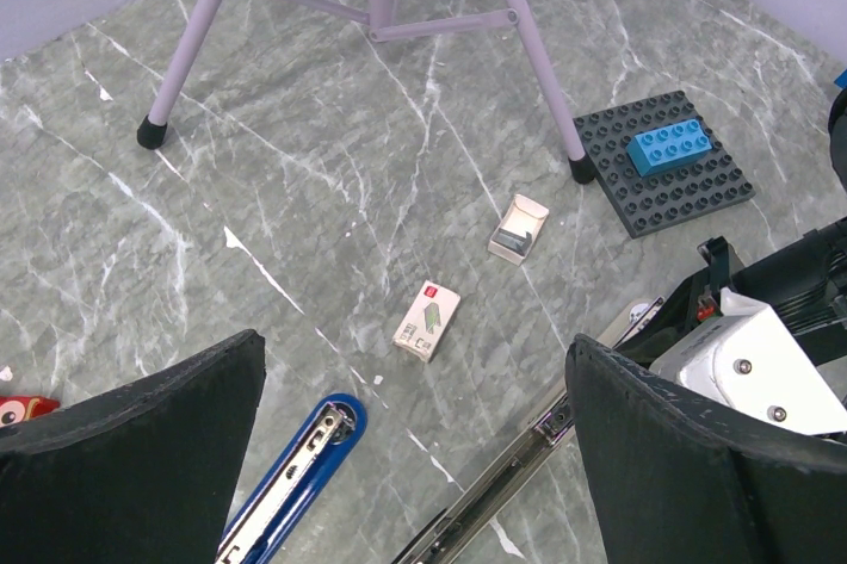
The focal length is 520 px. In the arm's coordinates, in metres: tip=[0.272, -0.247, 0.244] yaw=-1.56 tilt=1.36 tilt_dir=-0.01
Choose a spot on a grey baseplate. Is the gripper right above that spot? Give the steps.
Grey baseplate: at (662, 199)
Going straight down, the gripper lands at: (399, 457)
Offset right in the image ~ 0.216 m
Offset up in the image ~ 0.213 m
Image right, in the arm's axes = (cos(yaw), sin(yaw)) = (cos(-1.56), sin(-1.56)) = (0.011, -1.000)
Image up, in the arm's axes = (-sin(yaw), cos(yaw)) = (1.000, 0.011)
Move = offset right * image right + offset up * image up = 0.216 * (0.011, -1.000) + 0.213 * (1.000, 0.011) = (0.215, -0.214) m
New position = tip + move = (0.272, -0.247) + (0.215, -0.214) = (0.487, -0.461) m
Distance to move = sqrt(0.215**2 + (-0.214)**2) = 0.303 m
Lined up (within 0.02 m)? 0.303 >= 0.02, so no
